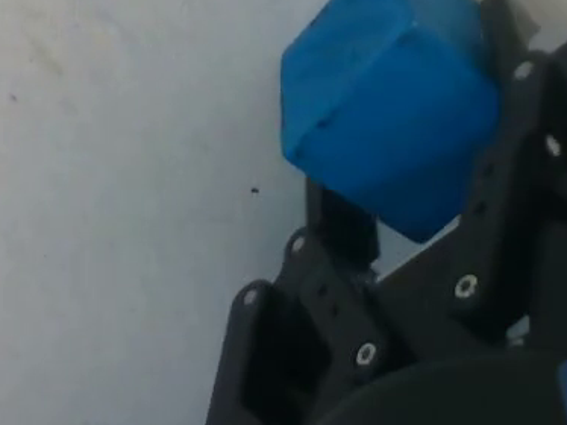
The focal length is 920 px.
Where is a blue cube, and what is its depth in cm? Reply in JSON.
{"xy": [388, 91], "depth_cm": 22.0}
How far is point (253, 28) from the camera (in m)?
0.262
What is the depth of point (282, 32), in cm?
26.3
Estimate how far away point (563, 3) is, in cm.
26.1
